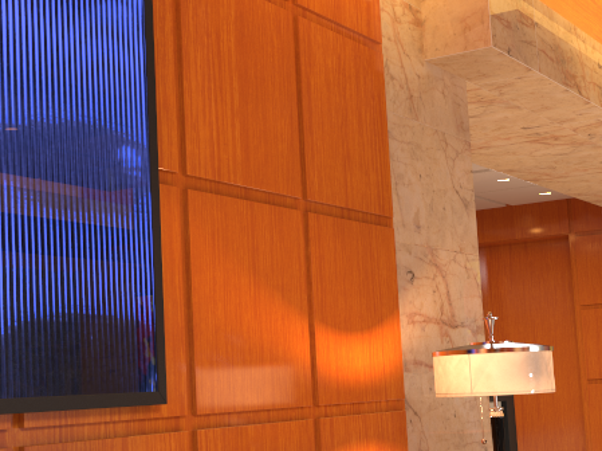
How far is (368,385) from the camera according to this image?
4.93 metres

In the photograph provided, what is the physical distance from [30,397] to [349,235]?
205 centimetres

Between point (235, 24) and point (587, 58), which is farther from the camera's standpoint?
point (587, 58)

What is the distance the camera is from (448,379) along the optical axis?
4.45 meters

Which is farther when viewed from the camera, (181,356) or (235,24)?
(235,24)

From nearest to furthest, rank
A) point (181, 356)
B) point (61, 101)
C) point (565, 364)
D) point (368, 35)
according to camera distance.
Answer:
point (61, 101), point (181, 356), point (368, 35), point (565, 364)

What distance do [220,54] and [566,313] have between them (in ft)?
32.5

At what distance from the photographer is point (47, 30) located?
3.39 m

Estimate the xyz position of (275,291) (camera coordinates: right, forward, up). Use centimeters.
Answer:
(-10, 439, -25)

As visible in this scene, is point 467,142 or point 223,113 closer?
point 223,113

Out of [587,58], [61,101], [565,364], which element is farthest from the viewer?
[565,364]

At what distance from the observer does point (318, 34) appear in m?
4.91

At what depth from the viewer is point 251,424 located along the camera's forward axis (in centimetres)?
418

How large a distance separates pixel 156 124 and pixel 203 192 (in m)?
0.38

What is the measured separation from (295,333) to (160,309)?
2.99ft

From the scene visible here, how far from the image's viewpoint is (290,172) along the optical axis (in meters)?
4.58

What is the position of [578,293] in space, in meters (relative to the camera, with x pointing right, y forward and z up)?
(3.02, 13.08, -0.74)

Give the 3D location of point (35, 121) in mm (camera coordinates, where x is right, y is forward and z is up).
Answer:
(-744, 3303, 291)

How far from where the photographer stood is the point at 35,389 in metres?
3.19

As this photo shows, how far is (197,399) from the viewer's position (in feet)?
12.8

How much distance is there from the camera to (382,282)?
5.15 m

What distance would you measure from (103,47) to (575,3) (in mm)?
5327

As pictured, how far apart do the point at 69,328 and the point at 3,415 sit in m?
0.32
